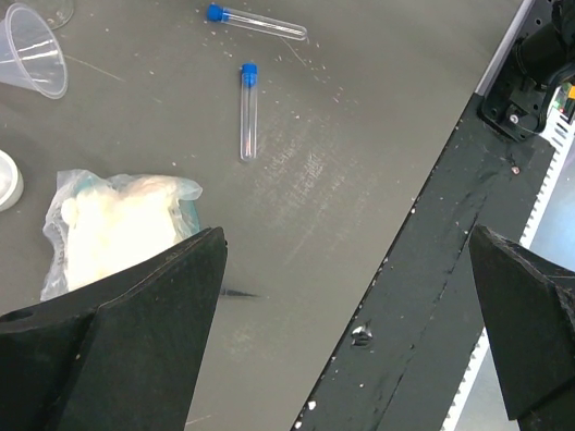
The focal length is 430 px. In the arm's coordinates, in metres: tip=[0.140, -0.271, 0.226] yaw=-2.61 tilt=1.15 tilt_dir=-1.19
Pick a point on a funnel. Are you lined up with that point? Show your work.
Funnel: pixel (26, 58)
Spot straight below the gripper: (265, 270)
Gap right in the picture ≈ -0.173 m
Gap up in the picture ≈ 0.133 m
Picture right, in the arm's axes = (cos(yaw), sin(yaw)) = (cos(-2.61), sin(-2.61)) = (-0.862, -0.507)
Picture up, in the arm's axes = (-sin(yaw), cos(yaw)) = (0.507, -0.862)
Move = gap right * picture right + gap up * picture up = -0.173 * (-0.862, -0.507) + 0.133 * (0.507, -0.862) = (0.217, -0.027) m
Goal = tip + move = (0.140, -0.271) + (0.217, -0.027) = (0.357, -0.298) m
Distance to move = sqrt(0.217^2 + (-0.027)^2) = 0.219 m
Lined up (within 0.02 m)? 0.219 >= 0.02, so no
